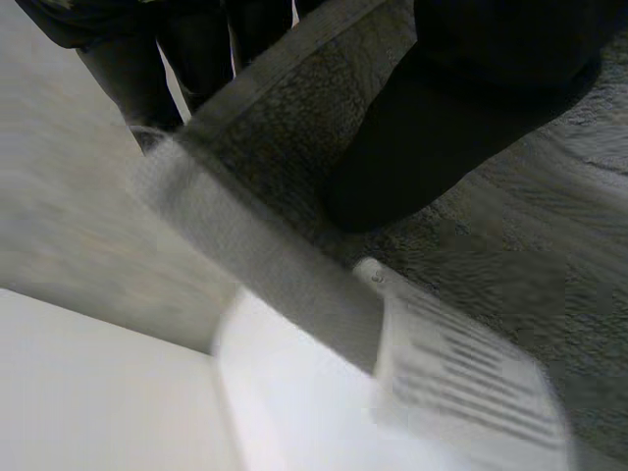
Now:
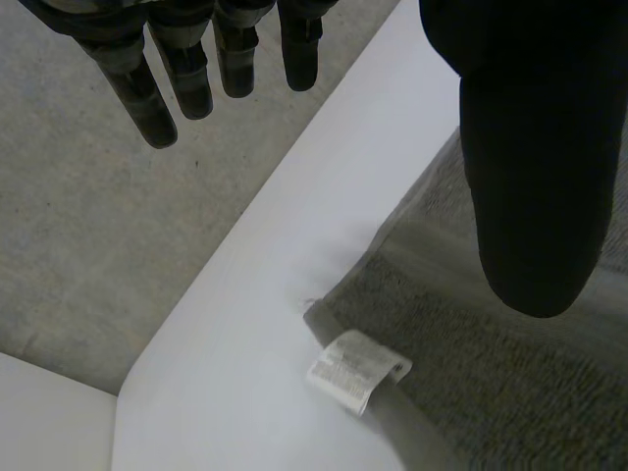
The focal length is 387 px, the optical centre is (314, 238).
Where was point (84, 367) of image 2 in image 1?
[179, 330]
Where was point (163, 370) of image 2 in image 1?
[264, 329]
